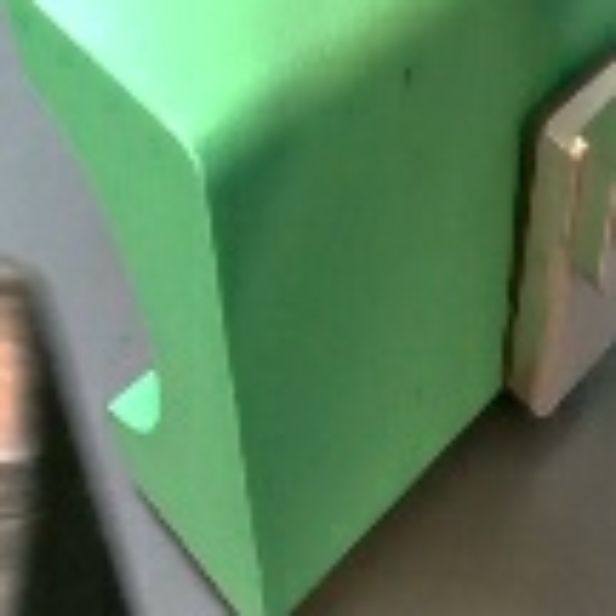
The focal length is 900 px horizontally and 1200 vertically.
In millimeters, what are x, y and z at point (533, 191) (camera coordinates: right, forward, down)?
(31, 123, -12)

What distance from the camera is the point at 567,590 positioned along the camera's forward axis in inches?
4.88

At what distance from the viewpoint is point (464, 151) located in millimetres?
112

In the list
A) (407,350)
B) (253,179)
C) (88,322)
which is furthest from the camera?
(88,322)

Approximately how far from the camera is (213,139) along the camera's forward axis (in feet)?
0.284

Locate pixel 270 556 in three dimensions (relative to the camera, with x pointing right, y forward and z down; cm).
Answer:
(-0.5, 11.7, 2.5)

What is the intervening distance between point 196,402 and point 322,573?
27 mm

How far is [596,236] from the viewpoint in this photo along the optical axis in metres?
0.119

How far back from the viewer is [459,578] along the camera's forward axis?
0.416 ft

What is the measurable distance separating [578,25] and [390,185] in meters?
0.034

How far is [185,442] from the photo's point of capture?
11.7 centimetres

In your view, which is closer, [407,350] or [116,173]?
[116,173]

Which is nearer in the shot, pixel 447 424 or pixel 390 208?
pixel 390 208

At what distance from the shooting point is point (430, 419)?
5.22 inches

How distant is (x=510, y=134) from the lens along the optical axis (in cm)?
11.7

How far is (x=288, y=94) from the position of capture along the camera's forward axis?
90 millimetres

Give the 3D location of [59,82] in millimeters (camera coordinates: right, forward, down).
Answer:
(-26, 101, -18)

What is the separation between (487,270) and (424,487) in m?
0.028

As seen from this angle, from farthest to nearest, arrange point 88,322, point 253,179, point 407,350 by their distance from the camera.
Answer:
point 88,322 → point 407,350 → point 253,179

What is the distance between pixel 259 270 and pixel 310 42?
1.8 centimetres

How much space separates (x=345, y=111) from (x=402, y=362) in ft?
0.112

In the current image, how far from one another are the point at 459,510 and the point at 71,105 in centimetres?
7.0

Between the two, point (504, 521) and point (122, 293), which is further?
point (122, 293)
